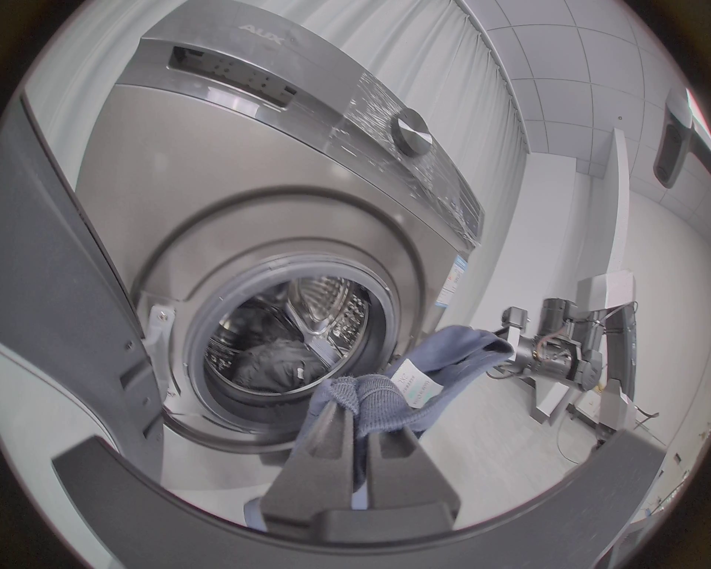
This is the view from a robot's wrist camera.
[request] Between the spot at (194, 230) and the spot at (389, 319), which is nearer the lens?
[reply] spot at (194, 230)
[request] Less than 30cm between the lens and the spot at (295, 270)? Answer yes or no.
[reply] Yes.
[request] farther from camera: the spot at (513, 225) than the spot at (270, 217)? Answer yes or no.
[reply] Yes.
[request] Now find how far the spot at (498, 287) is from the spot at (270, 217). Measure in centimetres. Number only.
[reply] 264.5
[request] Please tell me the depth of the spot at (498, 287) as seen from the camera. Measure in centimetres. Number only.
[reply] 205.1
